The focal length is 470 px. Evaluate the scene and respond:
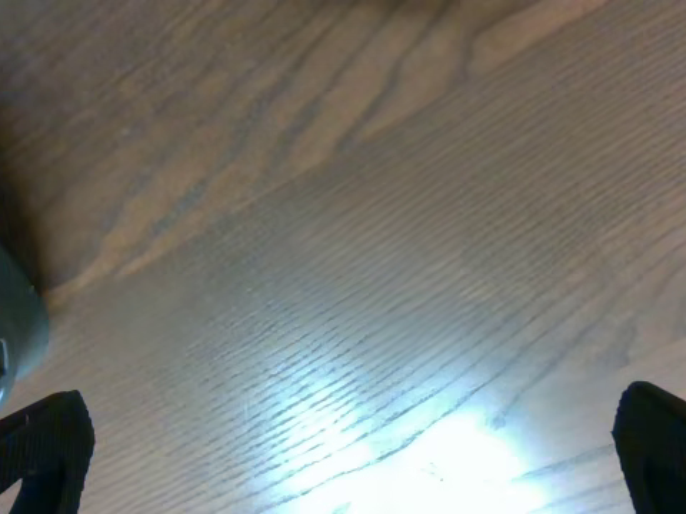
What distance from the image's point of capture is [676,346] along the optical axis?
0.246m

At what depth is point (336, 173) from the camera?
245 millimetres

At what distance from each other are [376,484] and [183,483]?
4.59 inches

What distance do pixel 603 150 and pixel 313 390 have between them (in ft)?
0.667

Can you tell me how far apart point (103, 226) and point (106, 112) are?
0.061 meters

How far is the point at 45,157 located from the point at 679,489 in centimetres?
29.8

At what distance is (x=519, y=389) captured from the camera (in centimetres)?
25.8

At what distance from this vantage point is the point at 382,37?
0.232 meters

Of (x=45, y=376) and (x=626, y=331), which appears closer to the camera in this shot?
(x=626, y=331)

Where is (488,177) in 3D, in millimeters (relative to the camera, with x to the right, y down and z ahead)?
(76, -42, 239)

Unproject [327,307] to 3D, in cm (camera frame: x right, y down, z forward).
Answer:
(-0.8, 2.8, 25.8)

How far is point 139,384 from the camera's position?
27.5cm

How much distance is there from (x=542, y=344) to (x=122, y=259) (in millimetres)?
238

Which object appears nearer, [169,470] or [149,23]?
[149,23]

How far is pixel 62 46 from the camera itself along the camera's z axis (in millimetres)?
245

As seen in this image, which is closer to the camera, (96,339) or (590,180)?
(590,180)

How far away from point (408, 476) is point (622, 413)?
8.41 inches

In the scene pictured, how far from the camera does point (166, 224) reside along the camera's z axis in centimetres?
25.7

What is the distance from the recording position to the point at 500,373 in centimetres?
25.7

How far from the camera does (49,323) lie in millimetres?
272

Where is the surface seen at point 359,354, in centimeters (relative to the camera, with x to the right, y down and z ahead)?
(1.0, 5.5, 26.1)
